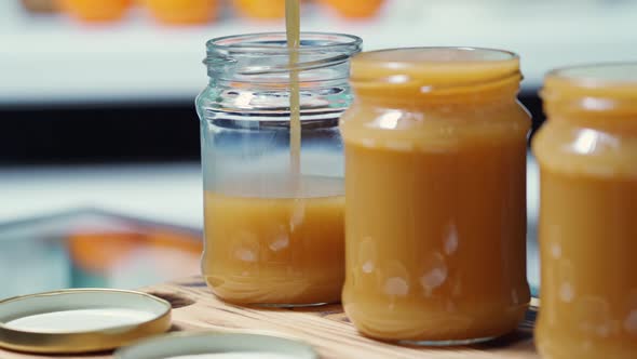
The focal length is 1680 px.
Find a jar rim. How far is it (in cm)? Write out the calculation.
Location: (436, 70)
Edge pixels: (352, 70), (518, 70)
Size in pixels = 518 - 352 = 166 px
Real size ≈ 6.4 cm
Depth = focal length × real size / size in pixels = 1680 × 6.4 / 166 = 64.8 cm
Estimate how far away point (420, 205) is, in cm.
64.4
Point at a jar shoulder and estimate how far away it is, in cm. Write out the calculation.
Location: (436, 121)
Edge pixels: (341, 121), (529, 121)
Size in pixels = 529 - 341 = 188 px
Real size ≈ 7.2 cm
Depth = focal length × real size / size in pixels = 1680 × 7.2 / 188 = 64.3 cm
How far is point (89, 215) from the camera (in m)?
0.980
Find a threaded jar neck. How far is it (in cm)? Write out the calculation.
Location: (276, 58)
Edge pixels: (204, 61), (360, 50)
Size in pixels = √((360 - 204)² + (61 - 50)²) = 156 px
Real size ≈ 6.8 cm
Depth = focal length × real size / size in pixels = 1680 × 6.8 / 156 = 73.2 cm
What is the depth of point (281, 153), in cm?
72.9
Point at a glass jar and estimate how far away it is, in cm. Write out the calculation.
Location: (435, 195)
Edge pixels: (435, 48), (435, 344)
Size in pixels = 344 - 48 = 296 px
Real size ≈ 11.4 cm
Depth = focal length × real size / size in pixels = 1680 × 11.4 / 296 = 64.7 cm
